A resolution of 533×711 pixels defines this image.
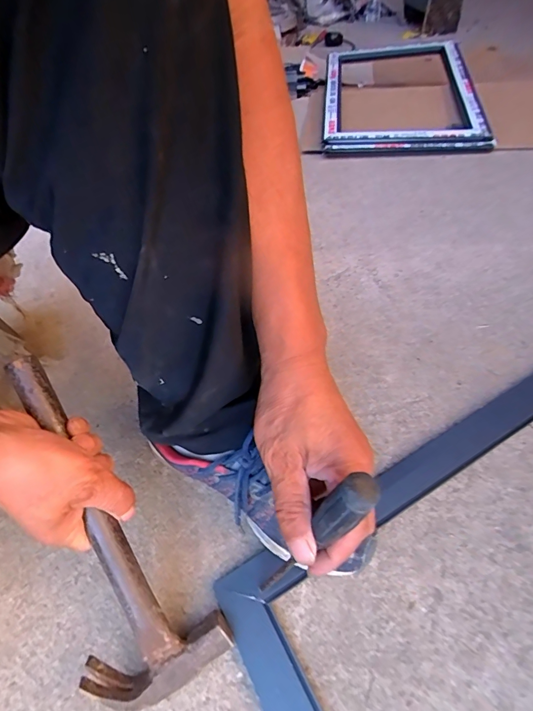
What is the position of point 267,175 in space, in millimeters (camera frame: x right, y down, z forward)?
(0, -120, 257)

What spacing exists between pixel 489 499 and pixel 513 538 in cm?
4.0

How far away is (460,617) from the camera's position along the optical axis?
350mm

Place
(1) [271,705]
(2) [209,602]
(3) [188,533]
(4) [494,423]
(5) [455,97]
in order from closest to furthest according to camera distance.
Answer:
(1) [271,705]
(2) [209,602]
(3) [188,533]
(4) [494,423]
(5) [455,97]

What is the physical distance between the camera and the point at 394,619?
0.35 meters

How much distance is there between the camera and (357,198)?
27.84 inches

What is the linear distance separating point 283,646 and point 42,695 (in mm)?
218

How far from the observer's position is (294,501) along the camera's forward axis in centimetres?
25.7

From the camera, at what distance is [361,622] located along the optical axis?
0.35 metres

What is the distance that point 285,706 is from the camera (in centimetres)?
31.5

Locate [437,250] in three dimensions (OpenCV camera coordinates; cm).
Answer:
(27.9, -17.2, 62.8)

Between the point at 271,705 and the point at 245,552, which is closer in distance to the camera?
the point at 271,705

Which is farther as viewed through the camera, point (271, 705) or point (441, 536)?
point (441, 536)

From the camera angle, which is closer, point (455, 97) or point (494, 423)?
point (494, 423)

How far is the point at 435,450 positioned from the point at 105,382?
1.455 feet

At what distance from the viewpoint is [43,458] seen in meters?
0.27

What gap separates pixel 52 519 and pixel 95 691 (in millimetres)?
151

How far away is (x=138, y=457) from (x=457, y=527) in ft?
1.19

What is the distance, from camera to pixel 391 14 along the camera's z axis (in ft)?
4.71

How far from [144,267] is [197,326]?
0.07 metres

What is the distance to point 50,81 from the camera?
14.2 cm

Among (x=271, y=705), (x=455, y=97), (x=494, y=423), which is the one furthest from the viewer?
(x=455, y=97)

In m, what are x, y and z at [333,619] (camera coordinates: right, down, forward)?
(0.062, 0.245, 0.358)
